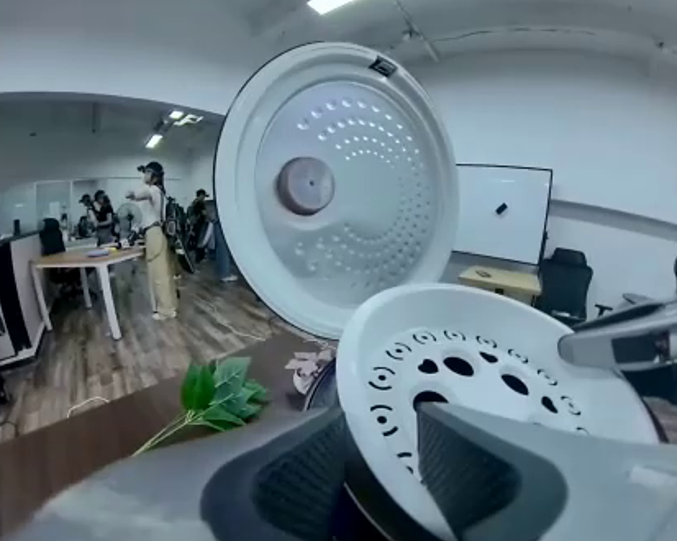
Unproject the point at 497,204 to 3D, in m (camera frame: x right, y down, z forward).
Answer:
(1.540, -0.682, 2.086)

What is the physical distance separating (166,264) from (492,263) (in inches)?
134.83

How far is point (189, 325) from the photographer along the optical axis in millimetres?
2292

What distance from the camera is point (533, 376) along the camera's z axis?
0.511 feet

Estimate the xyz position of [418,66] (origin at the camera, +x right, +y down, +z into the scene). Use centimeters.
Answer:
(85.8, -246.1, 238.5)

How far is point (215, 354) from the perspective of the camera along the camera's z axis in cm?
182.4

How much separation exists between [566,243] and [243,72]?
390.6 centimetres

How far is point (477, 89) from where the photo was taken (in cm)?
205.7

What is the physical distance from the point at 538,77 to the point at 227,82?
3.244m

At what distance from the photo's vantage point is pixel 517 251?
202.9 centimetres

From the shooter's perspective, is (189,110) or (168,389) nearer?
(168,389)

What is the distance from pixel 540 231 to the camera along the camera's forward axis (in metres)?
1.857

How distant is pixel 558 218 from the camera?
5.983ft

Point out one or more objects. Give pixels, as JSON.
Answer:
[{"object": "tray", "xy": [502, 381]}]

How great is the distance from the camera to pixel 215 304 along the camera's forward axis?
2.890 meters

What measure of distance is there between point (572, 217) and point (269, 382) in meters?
2.789

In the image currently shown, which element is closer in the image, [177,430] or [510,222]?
[177,430]

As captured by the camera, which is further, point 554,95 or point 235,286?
point 235,286
